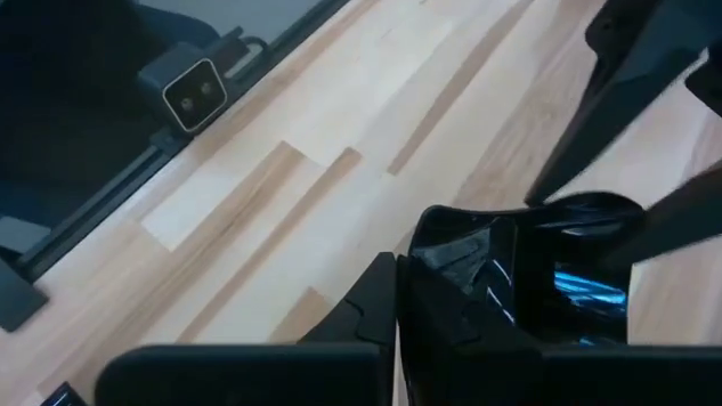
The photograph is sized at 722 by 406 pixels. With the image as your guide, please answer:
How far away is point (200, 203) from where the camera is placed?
0.851 feet

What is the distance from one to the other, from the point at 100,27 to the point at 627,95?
0.41 metres

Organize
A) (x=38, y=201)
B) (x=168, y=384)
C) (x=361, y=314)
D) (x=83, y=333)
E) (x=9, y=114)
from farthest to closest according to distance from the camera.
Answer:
(x=9, y=114) > (x=38, y=201) > (x=83, y=333) > (x=361, y=314) > (x=168, y=384)

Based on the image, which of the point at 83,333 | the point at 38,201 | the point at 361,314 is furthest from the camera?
the point at 38,201

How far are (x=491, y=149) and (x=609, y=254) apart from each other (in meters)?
0.20

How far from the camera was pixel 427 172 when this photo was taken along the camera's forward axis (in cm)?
27.6

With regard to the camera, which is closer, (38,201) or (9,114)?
(38,201)

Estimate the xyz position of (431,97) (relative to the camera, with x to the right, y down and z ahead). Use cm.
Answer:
(5.9, -8.8, 30.8)

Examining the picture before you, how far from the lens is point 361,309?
7.0 centimetres

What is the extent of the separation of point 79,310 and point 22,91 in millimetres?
201

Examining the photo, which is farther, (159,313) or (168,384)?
(159,313)

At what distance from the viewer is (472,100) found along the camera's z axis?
0.31 metres

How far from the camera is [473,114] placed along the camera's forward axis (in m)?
0.30

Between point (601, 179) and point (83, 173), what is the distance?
0.39 meters

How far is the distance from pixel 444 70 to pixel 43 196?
32.3cm

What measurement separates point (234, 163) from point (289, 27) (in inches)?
5.82

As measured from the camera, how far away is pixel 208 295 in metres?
0.23

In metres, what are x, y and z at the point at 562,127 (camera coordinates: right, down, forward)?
(0.165, -0.062, 0.300)

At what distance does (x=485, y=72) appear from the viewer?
322mm

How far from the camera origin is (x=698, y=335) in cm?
23.2

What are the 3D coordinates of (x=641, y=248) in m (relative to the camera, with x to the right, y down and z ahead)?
(0.072, 0.012, 0.094)

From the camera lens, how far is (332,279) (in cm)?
24.0
